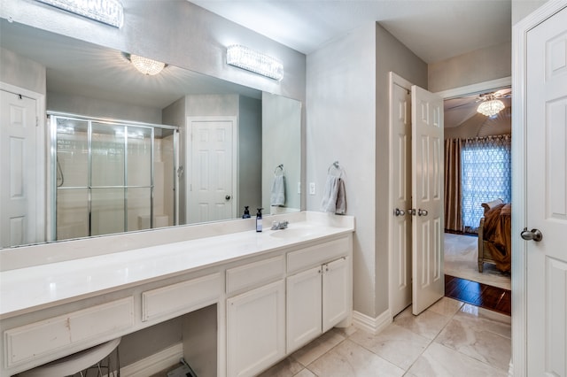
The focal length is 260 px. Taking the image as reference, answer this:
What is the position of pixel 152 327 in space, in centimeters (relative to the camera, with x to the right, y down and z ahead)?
(-82, 88, 161)

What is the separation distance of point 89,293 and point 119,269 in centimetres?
23

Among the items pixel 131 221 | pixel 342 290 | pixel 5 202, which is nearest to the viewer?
pixel 5 202

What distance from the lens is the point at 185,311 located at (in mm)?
1207

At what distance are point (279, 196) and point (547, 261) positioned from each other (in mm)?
1770

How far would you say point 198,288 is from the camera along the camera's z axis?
1.23 metres

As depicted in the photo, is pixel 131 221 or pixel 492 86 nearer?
pixel 131 221

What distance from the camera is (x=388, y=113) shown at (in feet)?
6.97

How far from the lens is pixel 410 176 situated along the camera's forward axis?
242 cm

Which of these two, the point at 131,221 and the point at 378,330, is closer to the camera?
the point at 131,221

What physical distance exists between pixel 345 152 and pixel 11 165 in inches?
81.1

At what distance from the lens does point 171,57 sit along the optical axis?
164cm

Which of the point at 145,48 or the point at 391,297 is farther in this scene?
the point at 391,297

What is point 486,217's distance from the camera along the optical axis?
3.44 m

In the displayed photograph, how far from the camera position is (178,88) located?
172 centimetres

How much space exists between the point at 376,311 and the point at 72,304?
197 cm

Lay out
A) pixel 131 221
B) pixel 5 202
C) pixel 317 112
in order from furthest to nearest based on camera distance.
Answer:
pixel 317 112, pixel 131 221, pixel 5 202

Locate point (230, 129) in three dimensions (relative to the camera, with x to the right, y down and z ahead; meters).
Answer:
(-0.41, -0.46, 1.99)

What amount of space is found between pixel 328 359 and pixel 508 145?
5.76m

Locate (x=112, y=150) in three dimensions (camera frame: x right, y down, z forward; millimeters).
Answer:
(-986, -216, 1469)

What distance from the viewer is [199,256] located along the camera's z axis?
4.50 feet

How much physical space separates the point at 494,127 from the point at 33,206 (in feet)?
23.3

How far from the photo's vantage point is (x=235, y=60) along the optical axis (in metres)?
1.88
